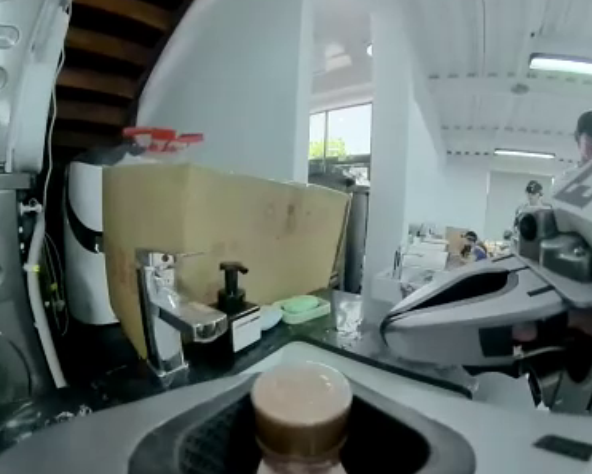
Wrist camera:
From where the camera stands, is the point at (134, 61) or the point at (179, 339) closer? Answer in a sentence.
=> Between the point at (134, 61) and the point at (179, 339), the one more in the foreground is the point at (179, 339).
Which lies at the greater depth: the point at (363, 209) or the point at (332, 160)? Answer in a sentence.
=> Given the point at (363, 209) and the point at (332, 160), the farther one from the lens is the point at (332, 160).
How far back from the lens is the point at (193, 300)? Roughly is fine. Answer in a sentence.
=> The range from the camera to the point at (193, 300) is 0.37 m.
